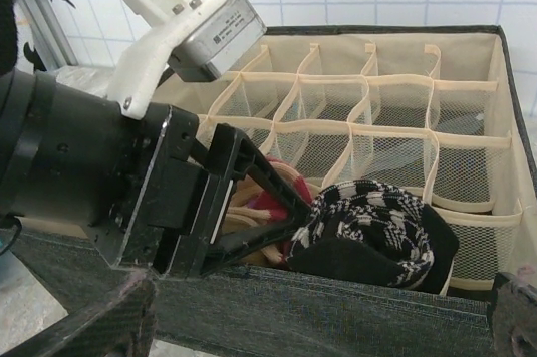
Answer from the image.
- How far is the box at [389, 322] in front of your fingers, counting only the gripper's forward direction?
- 2.3 in
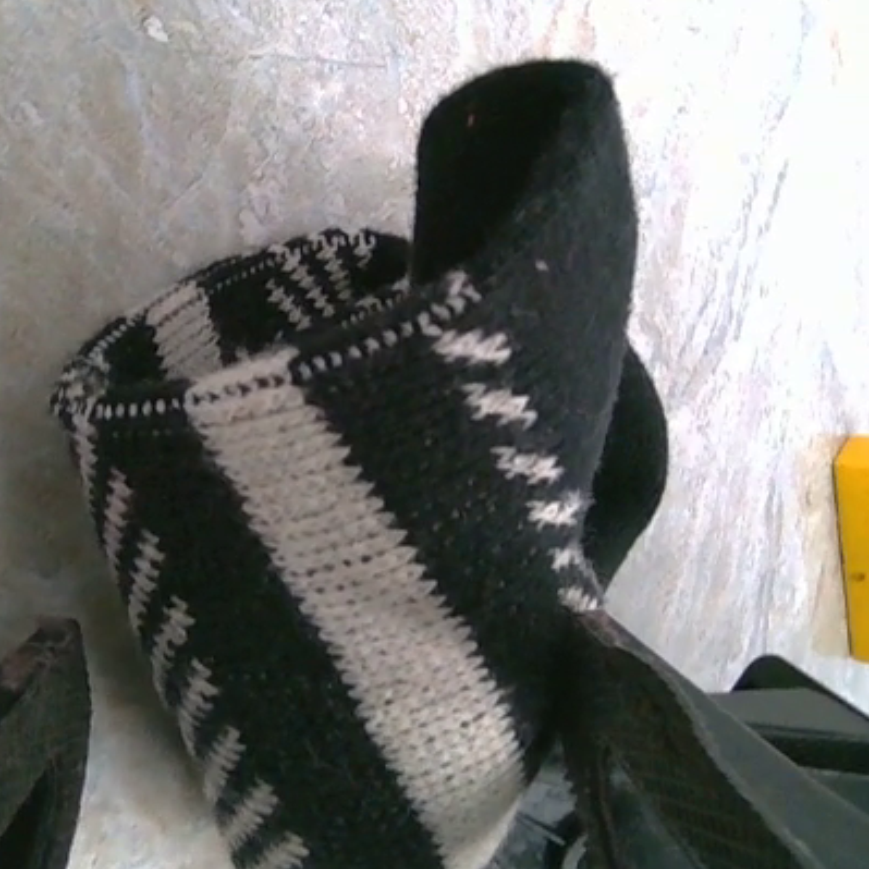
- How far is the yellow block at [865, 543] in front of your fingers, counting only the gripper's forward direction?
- 7.8 in
